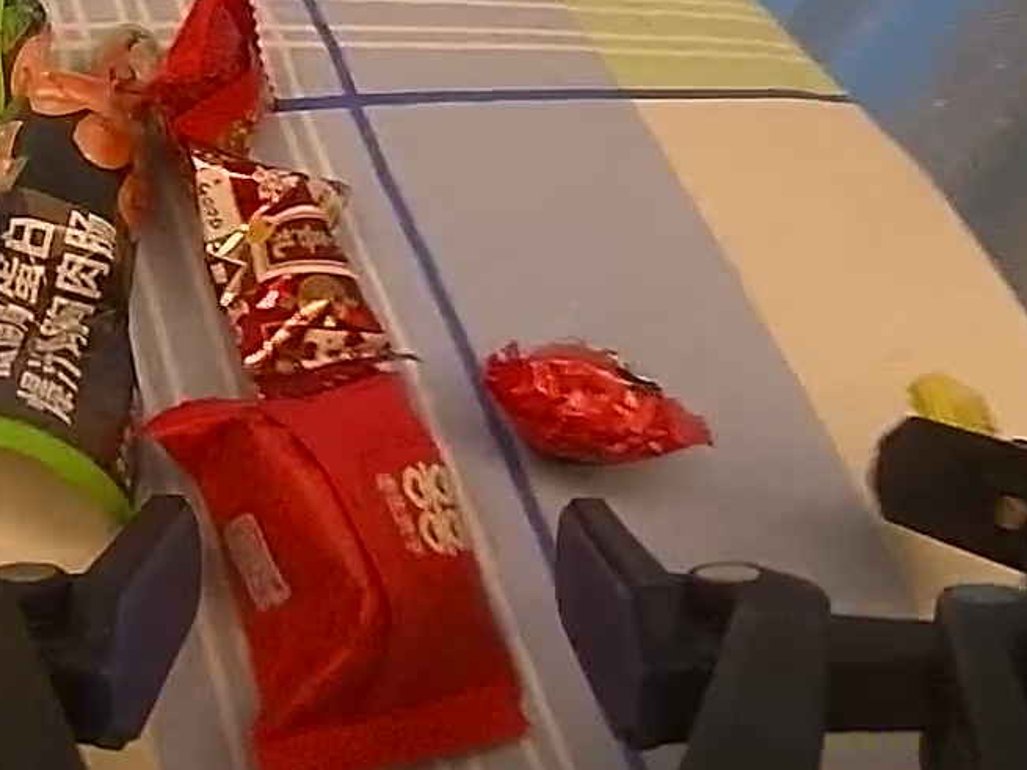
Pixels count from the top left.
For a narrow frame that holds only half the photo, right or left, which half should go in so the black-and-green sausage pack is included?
Left.
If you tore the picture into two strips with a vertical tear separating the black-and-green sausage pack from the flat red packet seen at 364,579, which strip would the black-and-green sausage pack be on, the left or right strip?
Left.
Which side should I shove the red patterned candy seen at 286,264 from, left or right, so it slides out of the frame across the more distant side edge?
Left.
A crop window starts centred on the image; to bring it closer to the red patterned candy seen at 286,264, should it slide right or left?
Left.
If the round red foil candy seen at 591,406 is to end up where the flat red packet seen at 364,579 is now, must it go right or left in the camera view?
Left.
